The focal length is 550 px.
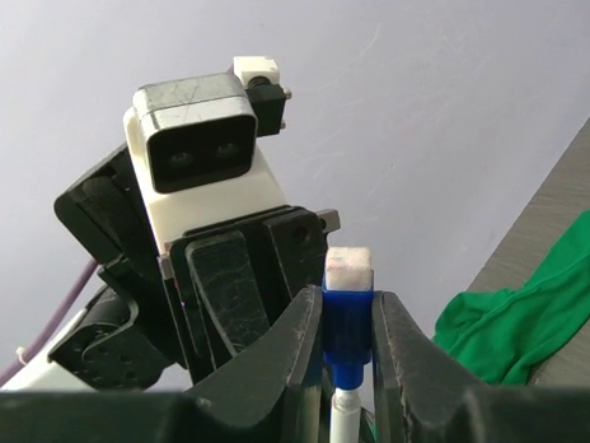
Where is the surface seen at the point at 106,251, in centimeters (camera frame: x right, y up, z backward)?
(-10.2, -1.7, -31.1)

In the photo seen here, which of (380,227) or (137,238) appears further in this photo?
(380,227)

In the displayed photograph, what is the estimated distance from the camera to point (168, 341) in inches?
12.64

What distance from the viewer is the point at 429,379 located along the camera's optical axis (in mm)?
82

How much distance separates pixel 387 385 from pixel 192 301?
0.477ft

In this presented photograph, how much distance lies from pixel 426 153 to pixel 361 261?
2.145ft

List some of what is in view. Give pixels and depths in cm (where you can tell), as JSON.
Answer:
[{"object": "white pen", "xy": [342, 434]}, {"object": "green cloth", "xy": [549, 294], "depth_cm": 52.4}, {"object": "blue cap", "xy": [347, 307], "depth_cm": 12.8}]

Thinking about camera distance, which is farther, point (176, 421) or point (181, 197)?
point (181, 197)

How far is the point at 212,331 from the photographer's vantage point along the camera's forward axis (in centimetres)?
21.6

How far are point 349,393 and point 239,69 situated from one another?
0.135m

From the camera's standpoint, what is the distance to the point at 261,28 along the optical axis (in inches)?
27.79

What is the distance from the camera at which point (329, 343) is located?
0.132 m

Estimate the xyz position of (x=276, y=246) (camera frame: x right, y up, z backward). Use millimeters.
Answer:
(-7, -10, -219)

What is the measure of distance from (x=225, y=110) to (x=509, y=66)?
66.2 centimetres

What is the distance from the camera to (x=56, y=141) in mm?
691

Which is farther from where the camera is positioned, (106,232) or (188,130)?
(106,232)

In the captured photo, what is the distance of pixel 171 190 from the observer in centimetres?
23.4

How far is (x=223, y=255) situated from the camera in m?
0.215
